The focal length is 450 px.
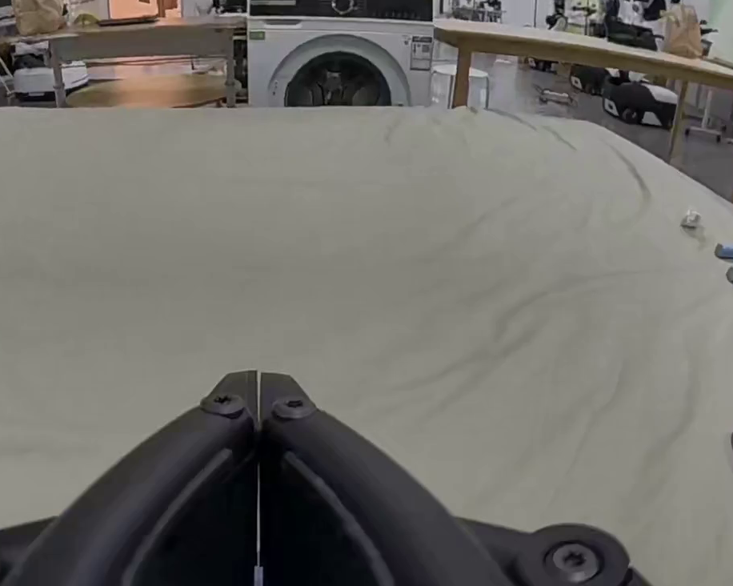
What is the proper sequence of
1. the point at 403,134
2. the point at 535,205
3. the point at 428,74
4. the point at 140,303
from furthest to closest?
the point at 428,74, the point at 403,134, the point at 535,205, the point at 140,303

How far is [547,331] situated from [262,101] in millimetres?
1225

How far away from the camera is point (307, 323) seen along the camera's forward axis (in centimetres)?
35.7

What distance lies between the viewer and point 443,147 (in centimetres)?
73.1

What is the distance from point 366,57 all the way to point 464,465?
1.274m

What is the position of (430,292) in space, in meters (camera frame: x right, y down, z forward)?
(0.056, 0.001, 0.405)

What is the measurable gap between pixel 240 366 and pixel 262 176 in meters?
0.345

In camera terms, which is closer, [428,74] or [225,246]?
[225,246]

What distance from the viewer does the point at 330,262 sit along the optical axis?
16.85 inches

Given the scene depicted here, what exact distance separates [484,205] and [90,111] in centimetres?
86.6

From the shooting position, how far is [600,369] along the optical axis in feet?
1.119

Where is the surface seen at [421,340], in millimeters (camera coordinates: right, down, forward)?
(43, 37, 355)

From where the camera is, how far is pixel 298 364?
0.321 m

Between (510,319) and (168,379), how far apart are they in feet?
0.895

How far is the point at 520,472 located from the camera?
0.873ft

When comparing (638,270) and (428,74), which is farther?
(428,74)

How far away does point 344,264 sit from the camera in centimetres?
42.8

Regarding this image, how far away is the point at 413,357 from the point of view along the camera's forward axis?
339 mm

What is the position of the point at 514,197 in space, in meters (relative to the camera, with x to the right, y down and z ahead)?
(0.201, -0.118, 0.590)

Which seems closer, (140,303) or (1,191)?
(140,303)

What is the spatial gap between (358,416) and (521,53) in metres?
1.354

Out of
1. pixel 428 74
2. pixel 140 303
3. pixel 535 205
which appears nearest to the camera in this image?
pixel 140 303

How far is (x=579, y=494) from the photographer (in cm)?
25.4
